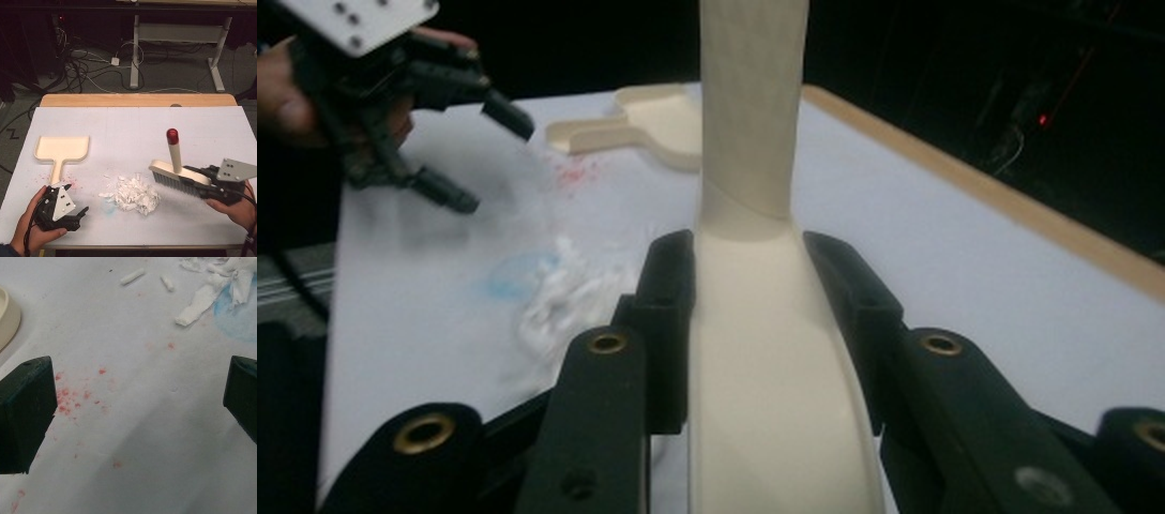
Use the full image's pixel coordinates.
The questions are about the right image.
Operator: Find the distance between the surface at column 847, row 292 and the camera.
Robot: In this image, the depth of the surface at column 847, row 292 is roughly 8.3 cm.
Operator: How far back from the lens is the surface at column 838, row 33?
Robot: The surface at column 838, row 33 has a depth from the camera of 130.4 cm.
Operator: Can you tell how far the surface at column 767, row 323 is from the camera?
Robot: The z-distance from the camera to the surface at column 767, row 323 is 8.3 cm.
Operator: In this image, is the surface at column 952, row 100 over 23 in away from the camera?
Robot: Yep.
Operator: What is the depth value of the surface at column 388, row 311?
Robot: The camera is separated from the surface at column 388, row 311 by 26.6 cm.
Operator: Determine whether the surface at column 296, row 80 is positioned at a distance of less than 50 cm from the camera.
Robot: Yep.
